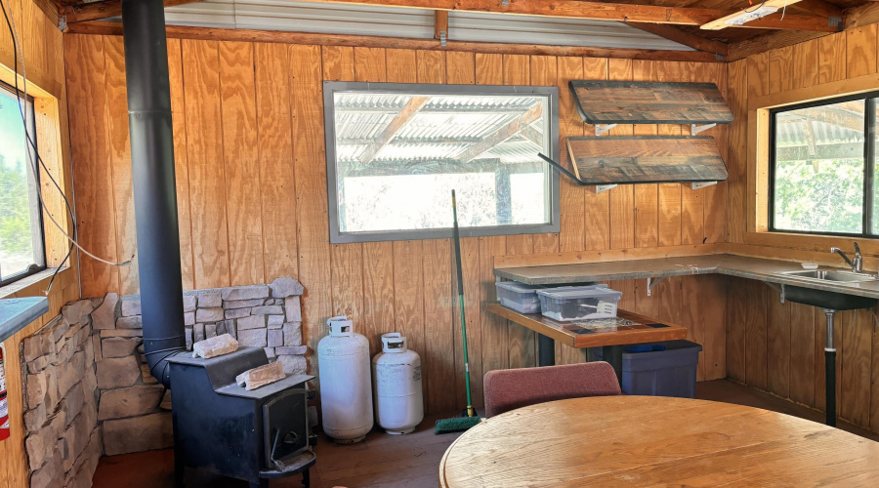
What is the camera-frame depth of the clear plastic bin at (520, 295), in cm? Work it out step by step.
Opposite edges: (496, 299), (539, 299)
True span across the line of sight ≈ 25.9 cm
Span in pixels = 539 - 496 = 43 px
Focal length ≈ 650 px
Distance = focal length · true span / span in pixels = 650 · 25.9 / 43 = 391.5 cm
